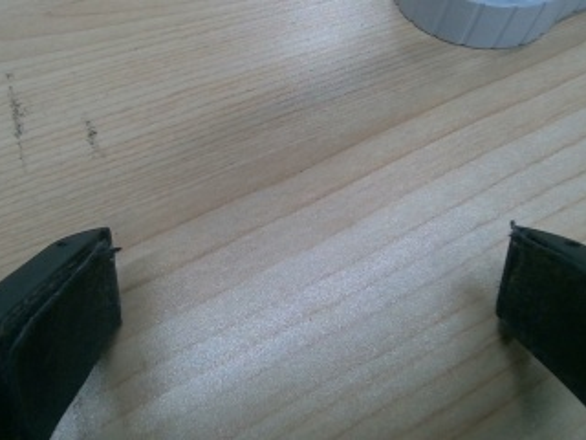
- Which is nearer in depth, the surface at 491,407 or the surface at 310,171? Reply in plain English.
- Looks like the surface at 491,407.
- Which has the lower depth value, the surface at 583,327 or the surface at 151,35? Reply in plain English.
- That's the surface at 583,327.
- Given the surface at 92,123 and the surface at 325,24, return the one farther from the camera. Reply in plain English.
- That's the surface at 325,24.
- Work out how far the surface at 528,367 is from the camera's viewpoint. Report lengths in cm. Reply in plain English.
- The surface at 528,367 sits about 9.4 cm away.
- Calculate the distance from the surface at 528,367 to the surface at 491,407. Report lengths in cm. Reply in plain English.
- 1.3 cm or so.
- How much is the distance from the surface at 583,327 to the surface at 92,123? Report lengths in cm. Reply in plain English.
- They're about 13.2 cm apart.
